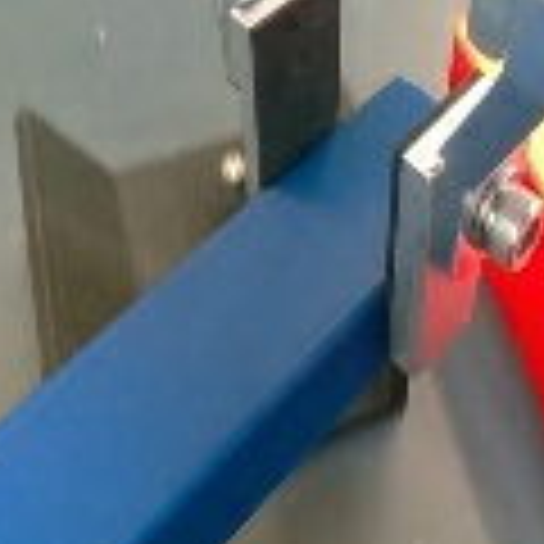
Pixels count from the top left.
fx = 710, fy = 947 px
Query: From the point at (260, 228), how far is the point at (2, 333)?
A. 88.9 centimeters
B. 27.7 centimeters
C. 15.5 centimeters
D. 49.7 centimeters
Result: C
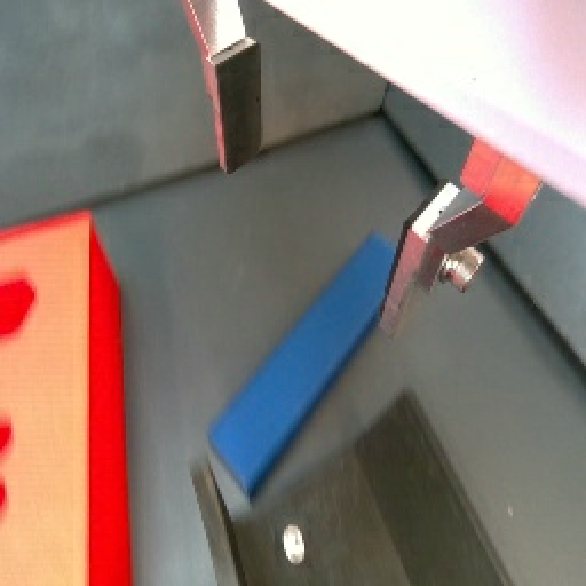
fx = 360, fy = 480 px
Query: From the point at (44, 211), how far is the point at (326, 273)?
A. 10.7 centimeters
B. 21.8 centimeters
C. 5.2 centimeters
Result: B
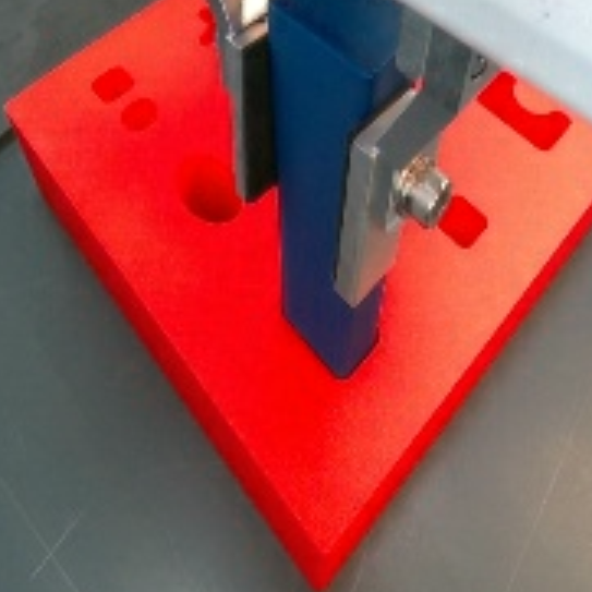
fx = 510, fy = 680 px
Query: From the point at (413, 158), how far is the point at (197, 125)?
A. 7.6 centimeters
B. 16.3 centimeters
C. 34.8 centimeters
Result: B
